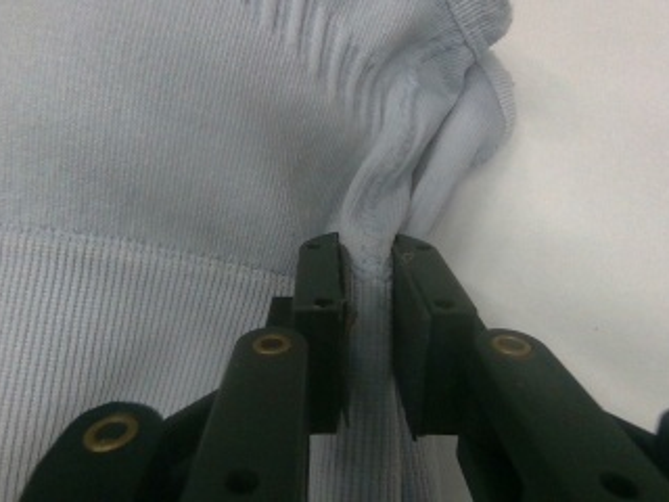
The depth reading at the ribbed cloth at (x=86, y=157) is 9.6 cm.
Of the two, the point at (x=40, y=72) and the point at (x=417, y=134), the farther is the point at (x=417, y=134).
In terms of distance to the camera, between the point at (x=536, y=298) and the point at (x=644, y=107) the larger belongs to the point at (x=644, y=107).
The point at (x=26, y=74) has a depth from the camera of 9.6 cm.
